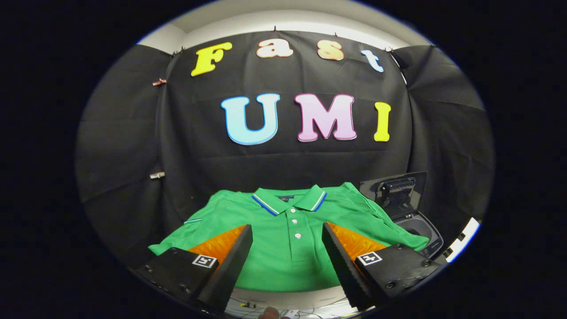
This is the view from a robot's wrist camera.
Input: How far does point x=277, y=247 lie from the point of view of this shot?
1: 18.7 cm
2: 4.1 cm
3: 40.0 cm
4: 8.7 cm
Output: 1
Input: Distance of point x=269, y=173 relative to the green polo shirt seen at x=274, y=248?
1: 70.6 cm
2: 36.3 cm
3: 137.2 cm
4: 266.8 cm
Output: 1
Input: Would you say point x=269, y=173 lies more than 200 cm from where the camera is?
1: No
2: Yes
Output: 1
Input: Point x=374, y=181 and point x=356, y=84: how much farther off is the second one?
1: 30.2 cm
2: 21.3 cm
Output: 1
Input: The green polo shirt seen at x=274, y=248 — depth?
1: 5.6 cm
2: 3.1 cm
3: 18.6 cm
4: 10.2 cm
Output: 3
